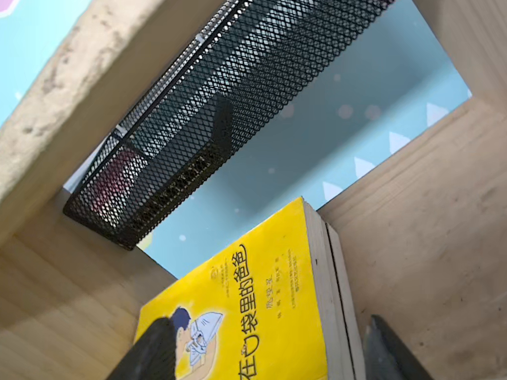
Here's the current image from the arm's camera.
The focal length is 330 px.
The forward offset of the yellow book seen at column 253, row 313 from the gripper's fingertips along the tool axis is 9.4 cm.
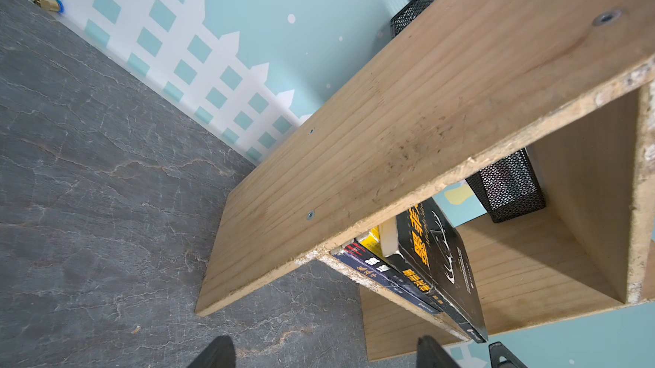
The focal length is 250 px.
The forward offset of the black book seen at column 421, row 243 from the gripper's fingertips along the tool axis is 15.2 cm.
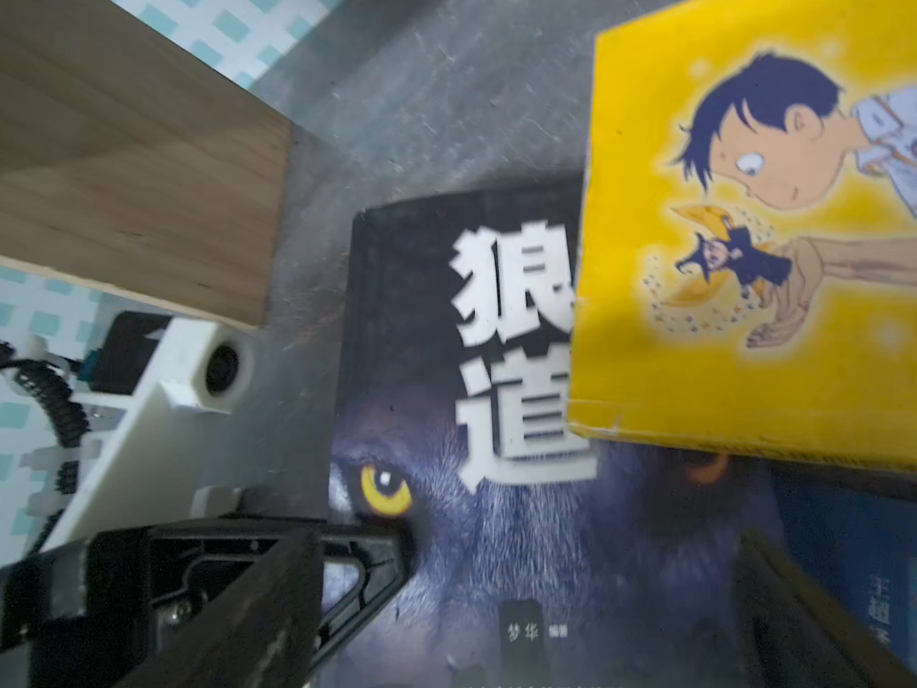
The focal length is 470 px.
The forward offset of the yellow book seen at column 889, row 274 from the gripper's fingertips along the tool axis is 4.5 cm.
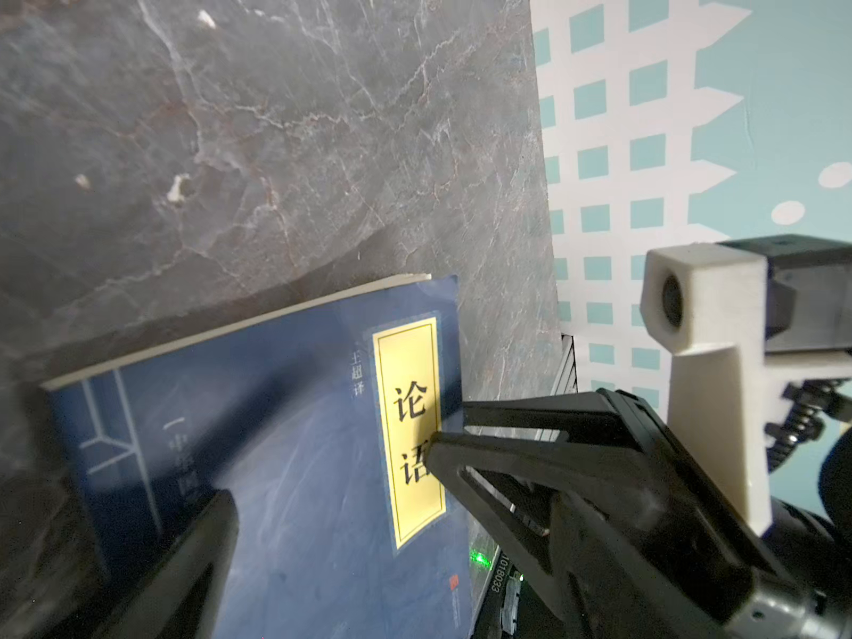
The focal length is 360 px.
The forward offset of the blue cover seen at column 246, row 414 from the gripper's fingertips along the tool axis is 1.9 cm.
